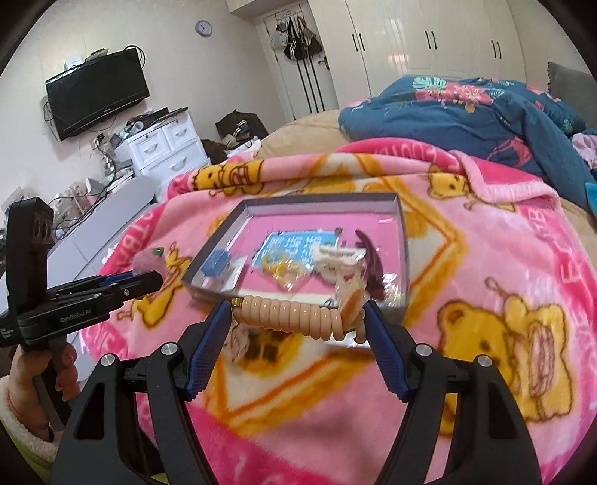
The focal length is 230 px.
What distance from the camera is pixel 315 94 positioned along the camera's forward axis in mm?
2763

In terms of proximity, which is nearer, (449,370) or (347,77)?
(449,370)

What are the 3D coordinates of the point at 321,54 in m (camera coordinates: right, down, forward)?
(0.305, -2.500, 2.274)

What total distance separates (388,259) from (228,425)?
0.932 feet

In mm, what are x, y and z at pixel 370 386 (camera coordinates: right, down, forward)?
(69, 136, 179)

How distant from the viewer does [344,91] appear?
2.162 meters

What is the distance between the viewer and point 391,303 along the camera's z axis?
9.64 inches

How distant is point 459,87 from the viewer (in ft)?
1.266

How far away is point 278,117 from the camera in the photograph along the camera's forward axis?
3.020 meters

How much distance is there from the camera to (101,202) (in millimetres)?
889

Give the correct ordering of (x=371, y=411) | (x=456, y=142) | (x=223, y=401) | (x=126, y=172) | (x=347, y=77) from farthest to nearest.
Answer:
(x=347, y=77) → (x=126, y=172) → (x=456, y=142) → (x=223, y=401) → (x=371, y=411)

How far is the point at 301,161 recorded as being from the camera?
502mm

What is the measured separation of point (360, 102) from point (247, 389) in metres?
1.121

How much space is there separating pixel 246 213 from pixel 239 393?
35.1 centimetres

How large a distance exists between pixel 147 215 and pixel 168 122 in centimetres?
115.9

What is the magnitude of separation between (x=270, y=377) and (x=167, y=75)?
224.8 centimetres

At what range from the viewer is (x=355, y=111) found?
0.718m

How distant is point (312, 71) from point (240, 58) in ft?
3.273

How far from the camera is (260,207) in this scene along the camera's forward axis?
1.509 ft

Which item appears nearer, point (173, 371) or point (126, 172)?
point (173, 371)

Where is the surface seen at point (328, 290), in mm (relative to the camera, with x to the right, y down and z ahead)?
(38, 61, 284)

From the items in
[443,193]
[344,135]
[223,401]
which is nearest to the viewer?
[223,401]

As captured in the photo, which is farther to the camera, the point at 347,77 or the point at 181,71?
the point at 347,77
